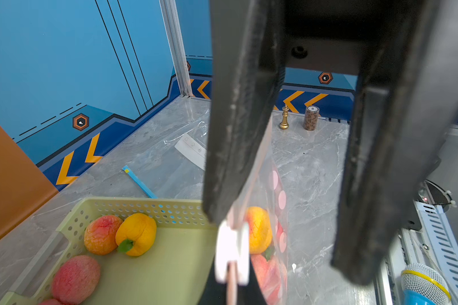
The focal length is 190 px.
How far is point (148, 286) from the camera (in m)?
0.327
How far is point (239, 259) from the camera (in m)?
0.073
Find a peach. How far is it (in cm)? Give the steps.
Position in the image: (76, 278)
Opposite edges: (60, 268), (92, 292)
Span in the image = sqrt((92 - 60)**2 + (292 - 268)**2) = 40 px
Real span ~ 6.3 cm
Depth = focal length * real span / span in the image = 190 * 6.3 / 40 = 29.9 cm
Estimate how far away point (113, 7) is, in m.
0.579
